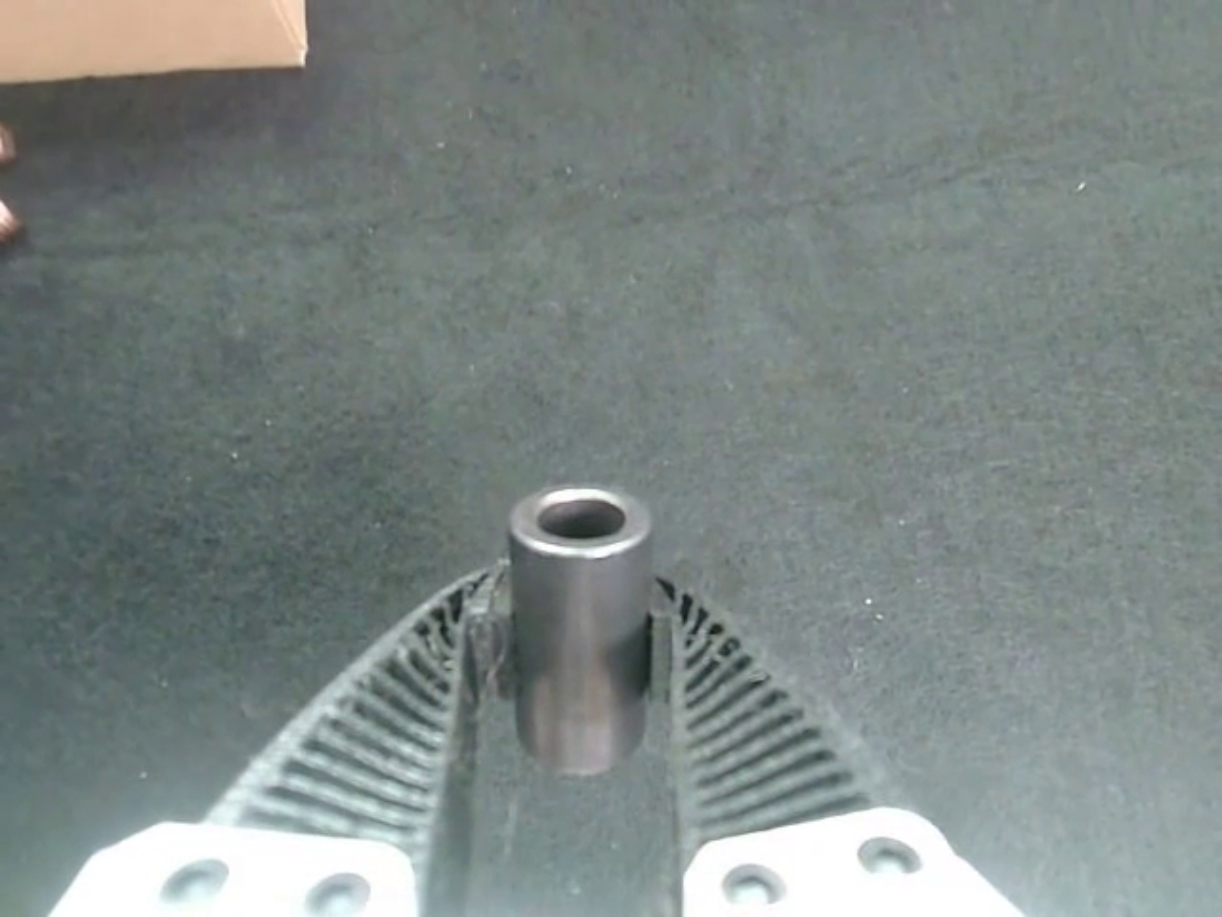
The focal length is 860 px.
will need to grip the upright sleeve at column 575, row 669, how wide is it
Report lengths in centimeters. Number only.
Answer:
1.9
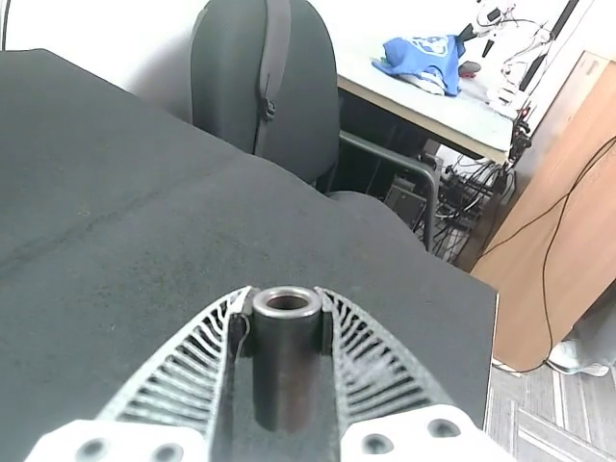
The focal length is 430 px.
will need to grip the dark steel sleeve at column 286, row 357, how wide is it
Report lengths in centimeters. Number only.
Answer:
1.9
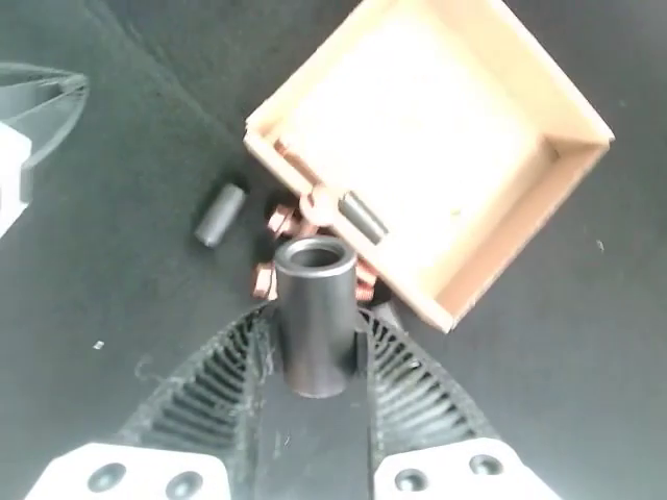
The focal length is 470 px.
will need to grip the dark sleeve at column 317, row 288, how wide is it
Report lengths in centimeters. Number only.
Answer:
2.0
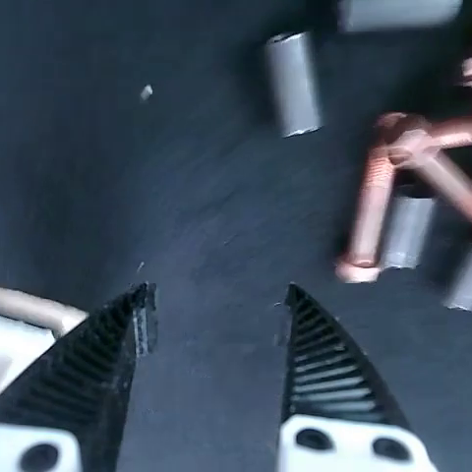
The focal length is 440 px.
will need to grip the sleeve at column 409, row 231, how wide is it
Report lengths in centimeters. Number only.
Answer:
1.9
